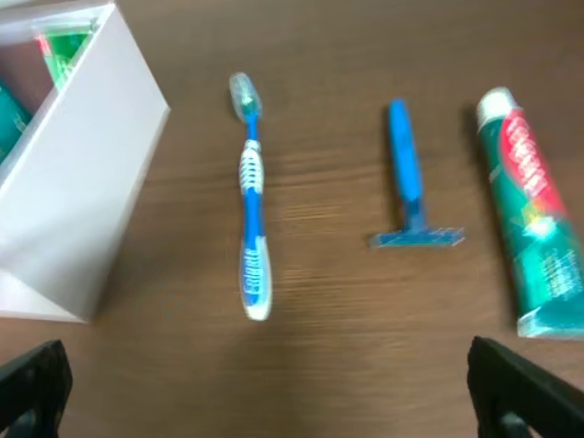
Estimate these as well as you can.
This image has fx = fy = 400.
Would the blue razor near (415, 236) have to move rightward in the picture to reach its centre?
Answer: No.
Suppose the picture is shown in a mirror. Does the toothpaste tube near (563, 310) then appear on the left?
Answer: Yes.
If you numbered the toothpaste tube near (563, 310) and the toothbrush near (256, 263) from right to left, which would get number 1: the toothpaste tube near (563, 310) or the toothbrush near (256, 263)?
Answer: The toothpaste tube.
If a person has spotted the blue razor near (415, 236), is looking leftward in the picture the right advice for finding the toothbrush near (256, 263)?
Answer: Yes.
